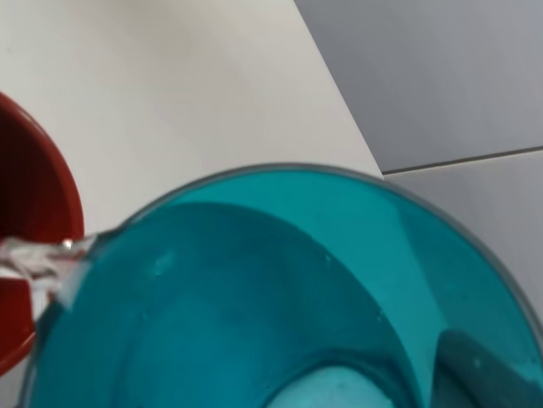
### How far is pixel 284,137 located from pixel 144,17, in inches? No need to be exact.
4 inches

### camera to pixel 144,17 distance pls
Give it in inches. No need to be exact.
12 inches

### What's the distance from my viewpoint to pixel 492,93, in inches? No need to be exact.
17 inches

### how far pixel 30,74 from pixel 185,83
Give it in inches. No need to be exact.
3 inches

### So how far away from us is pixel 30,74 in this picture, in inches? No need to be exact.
10 inches

